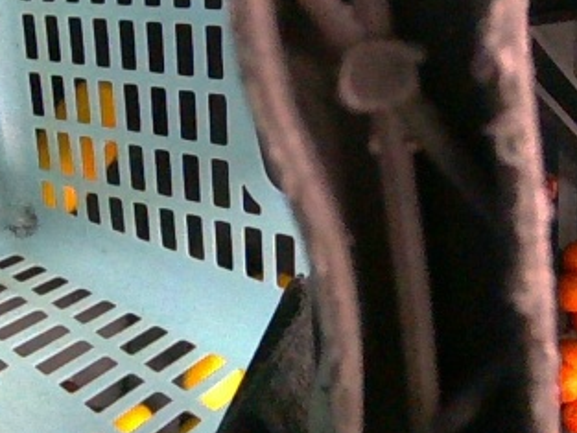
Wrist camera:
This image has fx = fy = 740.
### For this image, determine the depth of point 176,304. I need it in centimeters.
about 31.4 centimeters

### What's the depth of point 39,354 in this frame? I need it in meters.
about 0.294 meters

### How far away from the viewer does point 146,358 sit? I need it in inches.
about 11.5 inches

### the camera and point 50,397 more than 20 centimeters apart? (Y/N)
Y

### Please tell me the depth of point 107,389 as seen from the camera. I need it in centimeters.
about 27.9 centimeters

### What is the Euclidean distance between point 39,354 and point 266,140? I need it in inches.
about 9.7 inches

